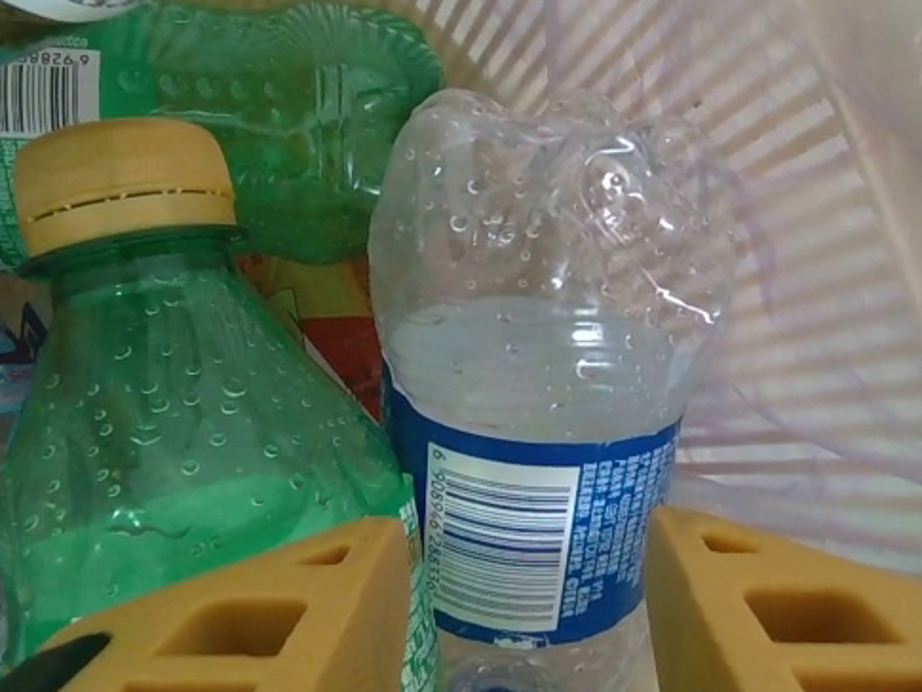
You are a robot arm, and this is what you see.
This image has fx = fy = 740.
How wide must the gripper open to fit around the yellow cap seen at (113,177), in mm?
15 mm
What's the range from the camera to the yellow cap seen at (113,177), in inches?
3.9 in
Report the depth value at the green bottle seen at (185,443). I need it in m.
0.092 m
